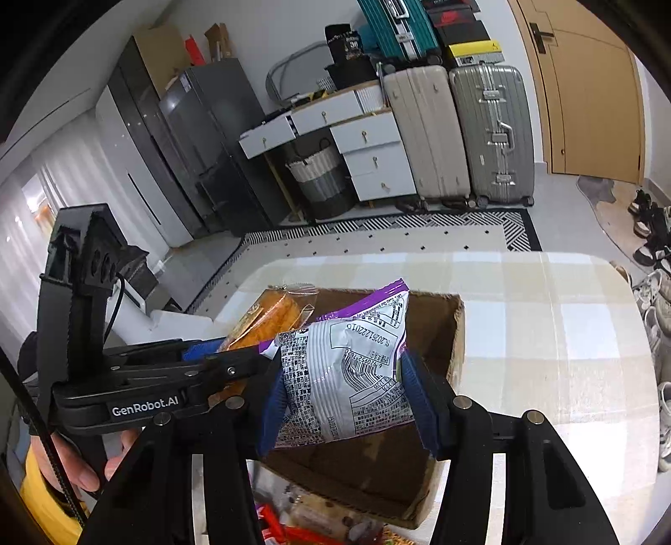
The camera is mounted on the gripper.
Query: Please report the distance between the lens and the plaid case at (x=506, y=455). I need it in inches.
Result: not found
Query: What's the camera depth reading for the purple-and-silver snack bag at (x=353, y=369)? I need it in inches.
Result: around 3.7 inches
Query: Estimate how far from the lens pixel (x=457, y=336) is. I need it in inches.
Result: around 5.6 inches
Query: what is distance between pixel (x=149, y=206) and pixel (x=552, y=164)
I need it in inches.
Result: around 153.0 inches
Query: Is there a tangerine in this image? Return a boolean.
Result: false
